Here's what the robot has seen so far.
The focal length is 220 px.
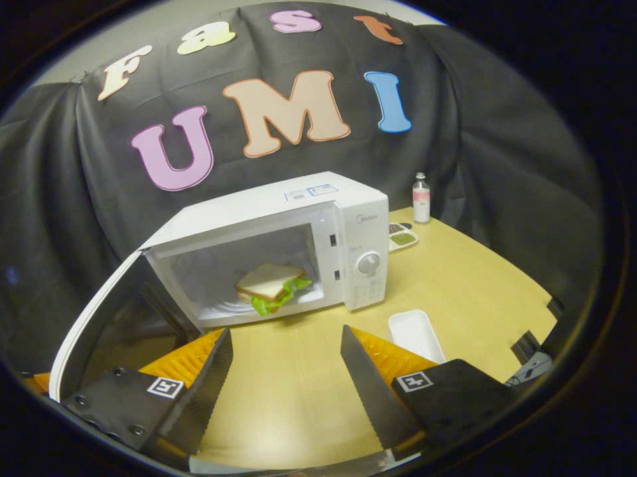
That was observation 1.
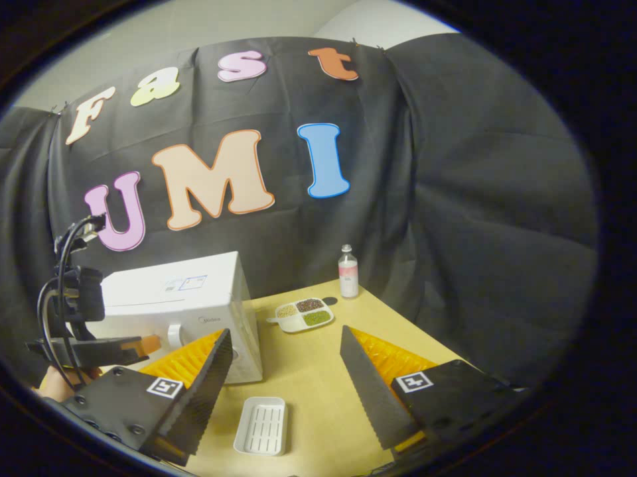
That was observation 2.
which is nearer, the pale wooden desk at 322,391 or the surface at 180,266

the pale wooden desk at 322,391

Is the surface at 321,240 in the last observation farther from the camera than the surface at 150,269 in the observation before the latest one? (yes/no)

yes

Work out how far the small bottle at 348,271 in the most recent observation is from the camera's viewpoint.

64.4 cm

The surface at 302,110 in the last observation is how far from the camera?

63.8 cm

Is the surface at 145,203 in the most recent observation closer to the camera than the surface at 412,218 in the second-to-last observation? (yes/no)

yes

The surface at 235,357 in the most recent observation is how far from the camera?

28.9 cm

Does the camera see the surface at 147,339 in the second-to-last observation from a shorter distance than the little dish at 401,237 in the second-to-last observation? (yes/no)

yes

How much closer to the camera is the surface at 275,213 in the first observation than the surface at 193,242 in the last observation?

30.8 cm

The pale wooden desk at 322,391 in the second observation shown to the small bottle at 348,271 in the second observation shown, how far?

40.2 cm

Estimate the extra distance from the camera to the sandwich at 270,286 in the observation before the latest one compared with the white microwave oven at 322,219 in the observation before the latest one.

6.2 cm

